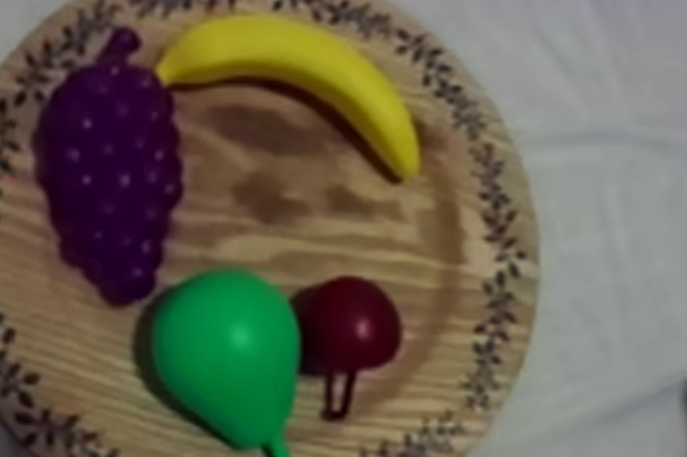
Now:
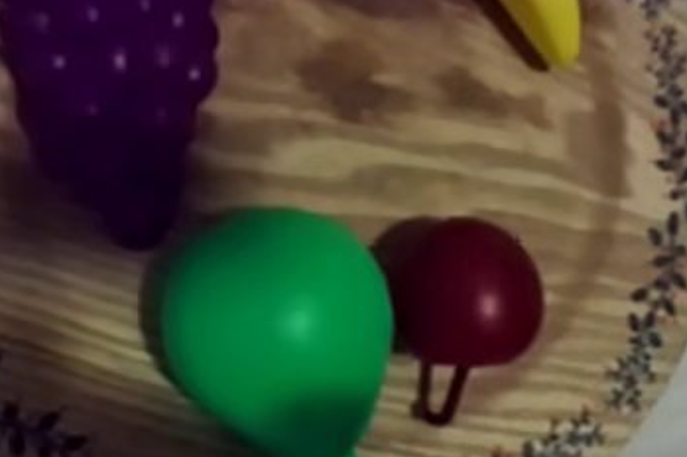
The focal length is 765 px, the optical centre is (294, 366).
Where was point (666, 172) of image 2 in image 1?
[492, 243]
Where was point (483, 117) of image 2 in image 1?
[357, 216]
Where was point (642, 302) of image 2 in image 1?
[482, 333]
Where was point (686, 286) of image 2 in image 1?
[515, 321]
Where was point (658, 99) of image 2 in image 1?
[482, 194]
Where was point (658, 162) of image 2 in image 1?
[486, 237]
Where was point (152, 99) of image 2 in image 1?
[145, 203]
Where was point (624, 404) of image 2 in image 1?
[477, 406]
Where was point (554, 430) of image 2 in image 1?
[425, 425]
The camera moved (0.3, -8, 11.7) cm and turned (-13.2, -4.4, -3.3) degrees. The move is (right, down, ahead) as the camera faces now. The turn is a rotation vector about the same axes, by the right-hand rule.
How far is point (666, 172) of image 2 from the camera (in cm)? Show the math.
Same point in image 1: (492, 243)
Lens distortion: too large to triangulate
Depth by eye ≈ 27.3 cm
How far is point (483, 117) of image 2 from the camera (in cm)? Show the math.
Same point in image 1: (357, 216)
Lens distortion: too large to triangulate
Depth by eye ≈ 26.4 cm
